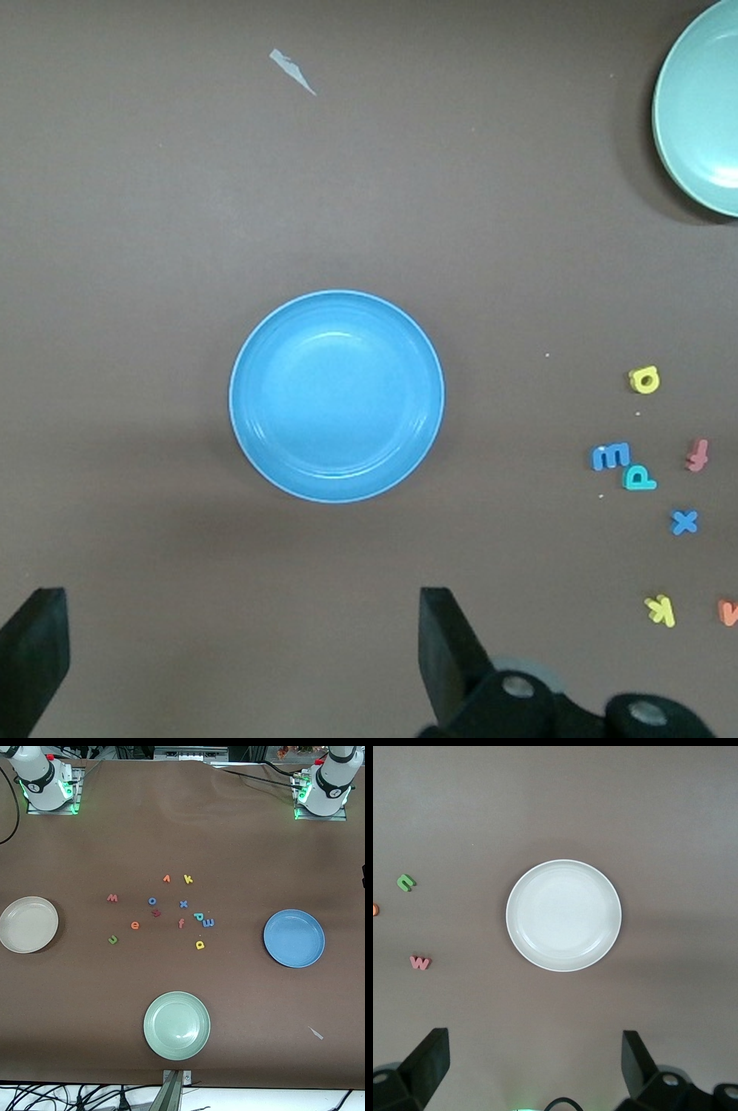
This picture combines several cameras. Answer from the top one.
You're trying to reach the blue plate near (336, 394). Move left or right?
For the blue plate near (336, 394), it's right.
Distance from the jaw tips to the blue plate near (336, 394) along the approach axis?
Close to 0.401 metres.
